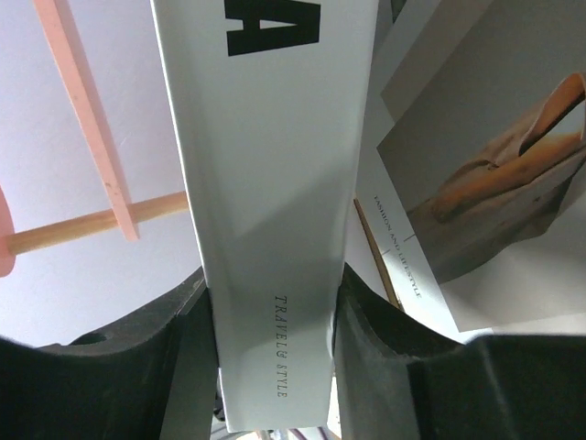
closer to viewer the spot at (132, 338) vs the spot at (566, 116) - the spot at (132, 338)
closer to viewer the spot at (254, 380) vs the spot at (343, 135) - the spot at (343, 135)
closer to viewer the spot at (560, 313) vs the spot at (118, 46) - the spot at (560, 313)
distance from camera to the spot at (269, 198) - 9.2 centimetres
